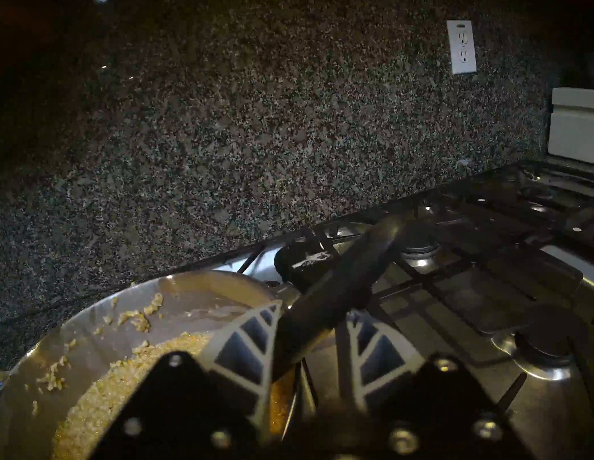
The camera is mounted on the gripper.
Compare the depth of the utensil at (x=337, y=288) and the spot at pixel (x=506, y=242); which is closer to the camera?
The utensil at (x=337, y=288)
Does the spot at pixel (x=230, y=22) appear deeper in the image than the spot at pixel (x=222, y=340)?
Yes
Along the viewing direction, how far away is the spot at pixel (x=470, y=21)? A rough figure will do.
19 inches
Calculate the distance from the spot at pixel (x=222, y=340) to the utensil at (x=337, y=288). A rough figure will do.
2 inches
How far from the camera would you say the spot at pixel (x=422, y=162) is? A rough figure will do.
23 inches
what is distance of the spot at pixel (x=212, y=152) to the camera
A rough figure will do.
19 inches
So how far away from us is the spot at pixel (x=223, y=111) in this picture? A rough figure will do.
19 inches
